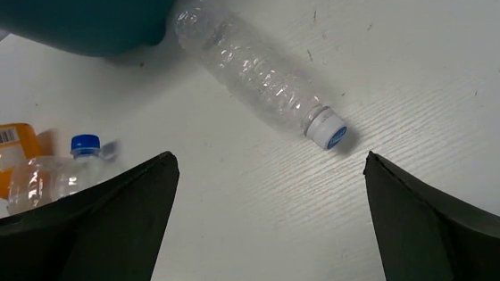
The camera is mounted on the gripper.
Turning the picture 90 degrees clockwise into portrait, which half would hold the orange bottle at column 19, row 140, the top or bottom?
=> top
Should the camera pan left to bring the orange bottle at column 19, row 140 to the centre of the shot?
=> yes
